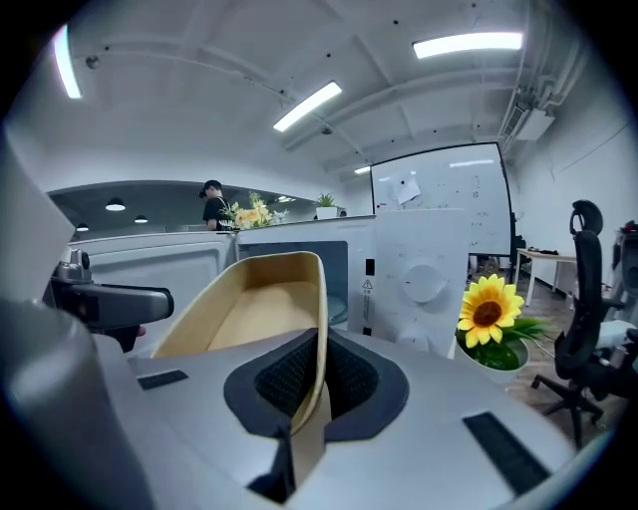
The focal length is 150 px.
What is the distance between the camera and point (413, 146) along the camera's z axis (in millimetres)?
2980

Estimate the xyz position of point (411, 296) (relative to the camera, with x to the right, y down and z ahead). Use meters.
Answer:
(0.089, 0.041, 0.132)

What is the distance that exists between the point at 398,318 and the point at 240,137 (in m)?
3.908

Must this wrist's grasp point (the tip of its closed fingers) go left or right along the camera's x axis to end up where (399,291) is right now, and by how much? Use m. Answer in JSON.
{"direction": "right", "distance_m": 0.093}

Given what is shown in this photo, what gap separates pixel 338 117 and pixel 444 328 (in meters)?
3.681

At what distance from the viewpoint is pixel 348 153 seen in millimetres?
3988

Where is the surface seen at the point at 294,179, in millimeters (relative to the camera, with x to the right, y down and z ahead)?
(-697, -2047, 3863)

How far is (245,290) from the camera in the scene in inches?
6.34

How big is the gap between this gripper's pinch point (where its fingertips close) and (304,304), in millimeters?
43

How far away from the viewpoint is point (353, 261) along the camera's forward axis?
0.206m

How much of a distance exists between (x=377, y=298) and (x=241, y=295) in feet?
0.531

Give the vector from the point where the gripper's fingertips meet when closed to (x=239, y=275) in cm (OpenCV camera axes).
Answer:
(-8.3, -2.9, 5.1)

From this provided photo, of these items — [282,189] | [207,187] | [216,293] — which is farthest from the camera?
[282,189]

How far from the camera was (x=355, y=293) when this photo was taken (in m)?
0.210

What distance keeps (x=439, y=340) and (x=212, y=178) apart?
3461 millimetres

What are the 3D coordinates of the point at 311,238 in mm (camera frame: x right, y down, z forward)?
(-13, -25, 236)

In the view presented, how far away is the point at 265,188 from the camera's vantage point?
10.725 ft

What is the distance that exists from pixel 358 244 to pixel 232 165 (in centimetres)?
350.9

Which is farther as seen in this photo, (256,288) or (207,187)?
(207,187)

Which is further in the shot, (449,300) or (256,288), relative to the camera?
(256,288)

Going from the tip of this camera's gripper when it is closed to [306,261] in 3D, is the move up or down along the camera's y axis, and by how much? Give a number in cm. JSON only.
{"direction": "up", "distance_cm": 4.5}

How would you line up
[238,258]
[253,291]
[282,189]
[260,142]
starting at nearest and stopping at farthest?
[253,291] < [238,258] < [260,142] < [282,189]

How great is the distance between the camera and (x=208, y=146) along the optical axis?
83.55 inches

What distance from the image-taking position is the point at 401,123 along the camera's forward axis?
2.473 m

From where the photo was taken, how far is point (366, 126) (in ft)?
8.943

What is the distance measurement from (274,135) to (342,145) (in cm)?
178.6

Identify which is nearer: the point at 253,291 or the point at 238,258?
the point at 253,291
